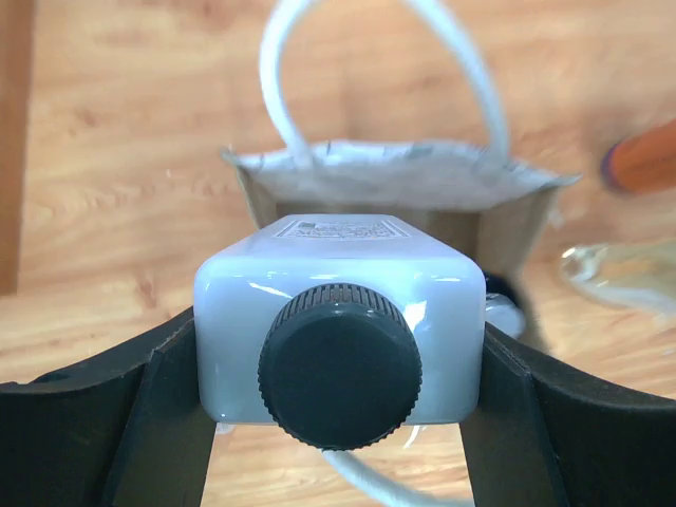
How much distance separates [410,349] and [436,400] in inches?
1.00

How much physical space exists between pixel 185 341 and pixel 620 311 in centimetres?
42.8

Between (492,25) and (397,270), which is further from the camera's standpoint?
(492,25)

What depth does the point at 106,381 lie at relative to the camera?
0.068 metres

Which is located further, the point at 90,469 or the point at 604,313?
the point at 604,313

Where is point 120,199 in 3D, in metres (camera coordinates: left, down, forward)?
(0.218, -0.057, 0.398)

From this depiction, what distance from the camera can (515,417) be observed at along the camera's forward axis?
0.087m

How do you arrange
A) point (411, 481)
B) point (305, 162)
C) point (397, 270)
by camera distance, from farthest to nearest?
point (411, 481), point (305, 162), point (397, 270)

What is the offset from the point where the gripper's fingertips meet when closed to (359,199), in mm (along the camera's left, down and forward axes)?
(-15, -73, 235)

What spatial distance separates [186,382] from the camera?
0.326 feet

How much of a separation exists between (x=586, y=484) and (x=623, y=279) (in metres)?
0.408

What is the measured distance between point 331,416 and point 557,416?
43 millimetres

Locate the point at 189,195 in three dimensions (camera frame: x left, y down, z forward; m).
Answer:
(0.150, -0.060, 0.399)

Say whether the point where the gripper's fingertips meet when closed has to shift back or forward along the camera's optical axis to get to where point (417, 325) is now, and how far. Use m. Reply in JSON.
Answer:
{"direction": "back", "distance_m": 0.050}

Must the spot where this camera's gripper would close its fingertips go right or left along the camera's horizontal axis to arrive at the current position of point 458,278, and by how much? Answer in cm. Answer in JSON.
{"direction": "right", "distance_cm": 2.8}

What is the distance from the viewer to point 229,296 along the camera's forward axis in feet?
0.324

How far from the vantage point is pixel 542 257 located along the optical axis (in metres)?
0.398

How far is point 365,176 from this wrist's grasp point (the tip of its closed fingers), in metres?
0.182

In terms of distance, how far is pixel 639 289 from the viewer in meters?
0.397

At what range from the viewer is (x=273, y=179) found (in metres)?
0.302

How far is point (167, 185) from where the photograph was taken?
399mm

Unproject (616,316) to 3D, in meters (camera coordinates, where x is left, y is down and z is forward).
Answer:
(-0.264, 0.057, 0.397)

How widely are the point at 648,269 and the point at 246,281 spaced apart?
438mm

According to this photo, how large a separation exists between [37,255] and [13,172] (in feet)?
0.263

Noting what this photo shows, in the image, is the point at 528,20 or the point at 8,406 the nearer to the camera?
the point at 8,406

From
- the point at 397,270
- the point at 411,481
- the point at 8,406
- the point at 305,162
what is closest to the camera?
the point at 8,406

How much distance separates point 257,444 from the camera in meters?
0.395
